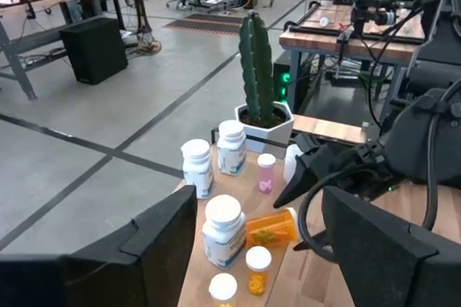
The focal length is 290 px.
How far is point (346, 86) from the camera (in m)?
2.663
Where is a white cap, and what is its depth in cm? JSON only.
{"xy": [223, 287], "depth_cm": 27.3}
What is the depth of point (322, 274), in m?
0.501
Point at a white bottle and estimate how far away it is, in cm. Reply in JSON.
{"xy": [225, 223], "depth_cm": 30.8}
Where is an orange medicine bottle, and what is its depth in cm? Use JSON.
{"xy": [272, 232], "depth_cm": 35.1}
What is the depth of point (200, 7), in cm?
586.8
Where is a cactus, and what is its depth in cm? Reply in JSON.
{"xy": [254, 46], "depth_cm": 56.8}
